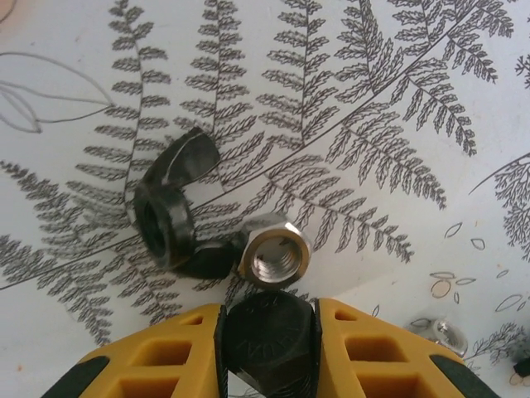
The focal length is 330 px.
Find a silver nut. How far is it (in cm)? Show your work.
Position in the image: (277, 253)
Edge pixels: (273, 287), (276, 213)
Size in the image = √((276 − 273)² + (287 − 213)²) = 74 px
Real size ≈ 2.0 cm
Depth = focal length × real size ÷ size in the image = 330 × 2.0 ÷ 74 = 8.9 cm
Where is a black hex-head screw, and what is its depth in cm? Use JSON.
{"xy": [269, 327], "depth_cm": 8.2}
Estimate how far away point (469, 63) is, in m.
0.089
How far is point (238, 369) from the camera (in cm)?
7.9
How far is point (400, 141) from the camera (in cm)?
9.2
